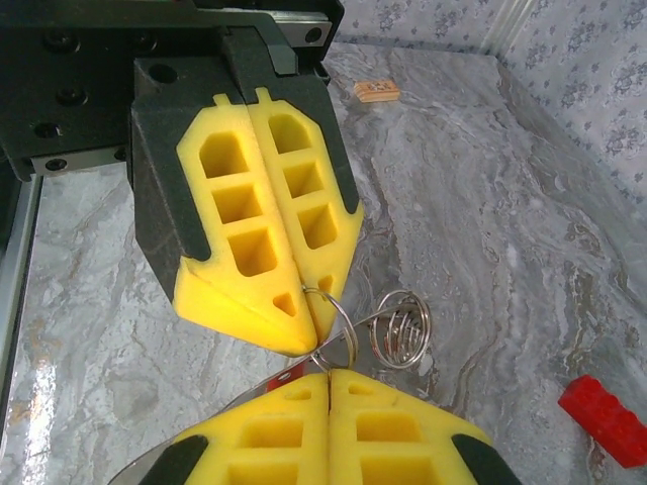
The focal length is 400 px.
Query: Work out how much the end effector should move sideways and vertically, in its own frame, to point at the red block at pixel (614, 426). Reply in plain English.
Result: The gripper should go 0.228m right and 0.191m down.
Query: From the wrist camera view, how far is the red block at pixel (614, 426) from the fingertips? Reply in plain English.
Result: It measures 0.332m.
